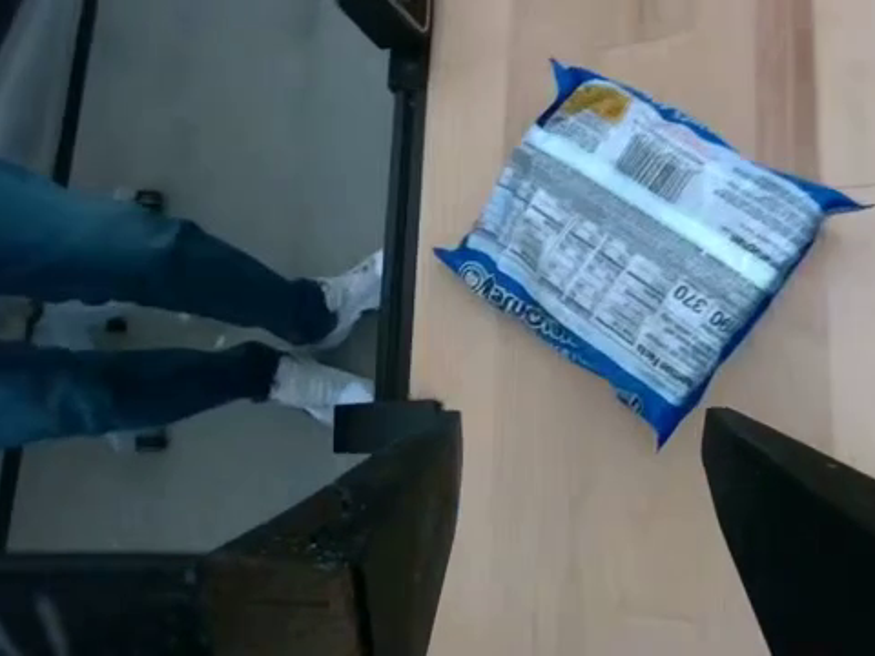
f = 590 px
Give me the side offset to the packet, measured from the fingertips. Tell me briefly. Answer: Estimate: 3.5 centimeters to the right.
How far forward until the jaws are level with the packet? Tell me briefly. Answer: 13.6 centimeters forward.
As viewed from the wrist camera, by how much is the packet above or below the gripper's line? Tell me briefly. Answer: 0.6 centimeters up in the tool frame.
